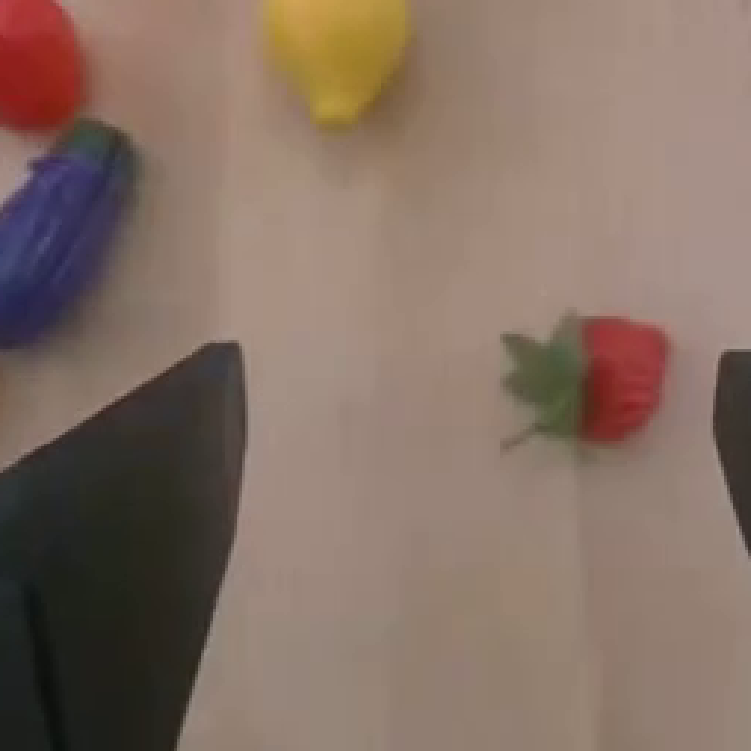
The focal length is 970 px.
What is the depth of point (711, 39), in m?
0.281
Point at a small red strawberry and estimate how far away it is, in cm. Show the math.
Location: (592, 376)
Endpoints: (583, 320), (589, 441)
Apparent size = sqrt((589 - 583)^2 + (441 - 320)^2) = 121 px
Actual size ≈ 3.0 cm
Distance = focal length * actual size / apparent size = 970 * 3.0 / 121 = 24.0 cm
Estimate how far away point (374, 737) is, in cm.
23.9
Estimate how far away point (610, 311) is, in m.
0.262
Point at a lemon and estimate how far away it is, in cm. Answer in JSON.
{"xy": [335, 13], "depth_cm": 26.0}
